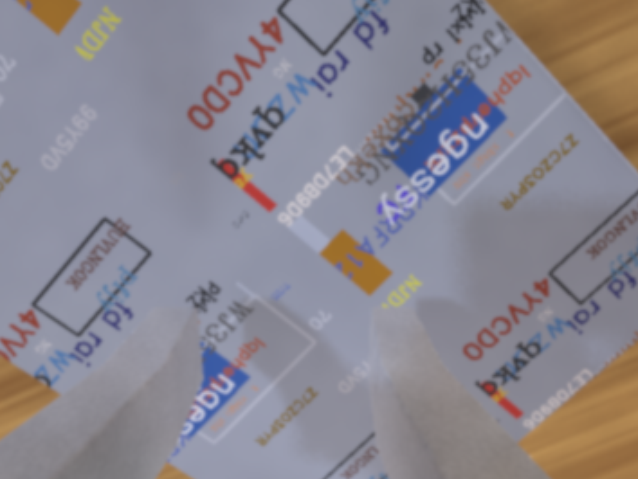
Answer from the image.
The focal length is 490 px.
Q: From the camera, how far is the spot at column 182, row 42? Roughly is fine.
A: ~11 cm
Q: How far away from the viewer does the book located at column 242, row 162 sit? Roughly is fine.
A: ~12 cm
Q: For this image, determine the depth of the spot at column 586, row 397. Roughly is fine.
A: ~16 cm
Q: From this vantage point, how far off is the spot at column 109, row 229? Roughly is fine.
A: ~13 cm
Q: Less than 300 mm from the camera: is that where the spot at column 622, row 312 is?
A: yes
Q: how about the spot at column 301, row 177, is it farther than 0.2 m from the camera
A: no
